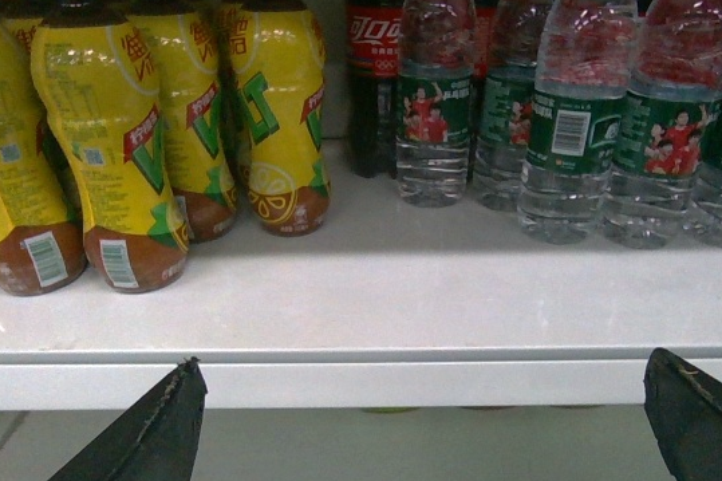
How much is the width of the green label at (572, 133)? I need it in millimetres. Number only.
58
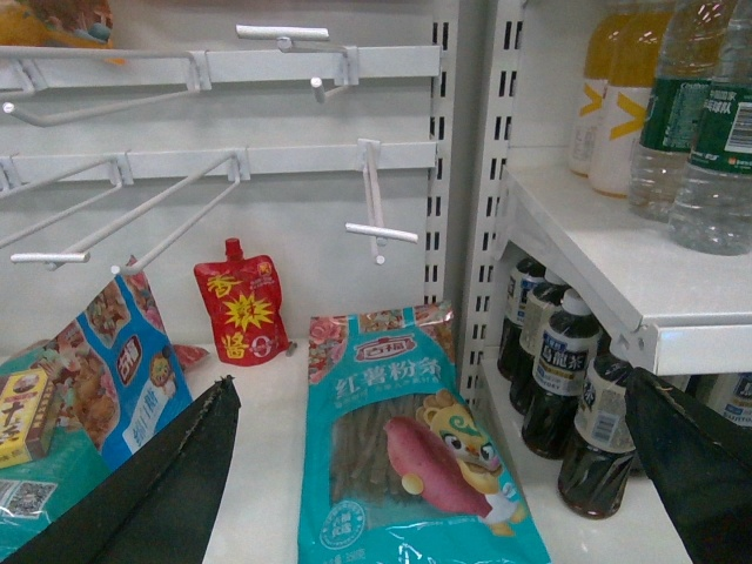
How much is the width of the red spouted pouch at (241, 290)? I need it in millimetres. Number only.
94
